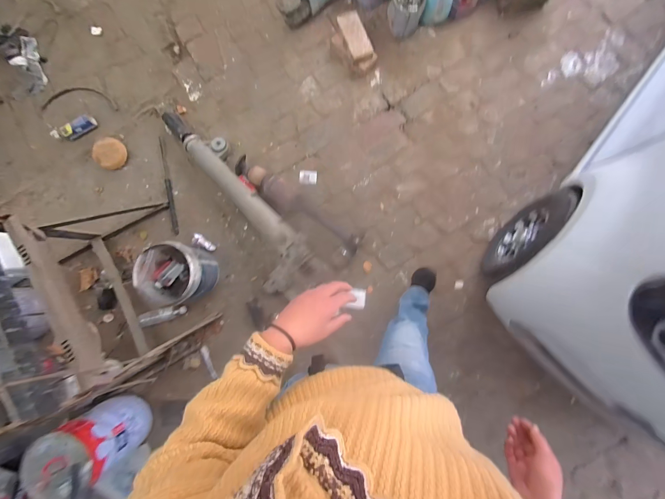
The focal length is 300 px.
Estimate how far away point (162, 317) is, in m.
1.407
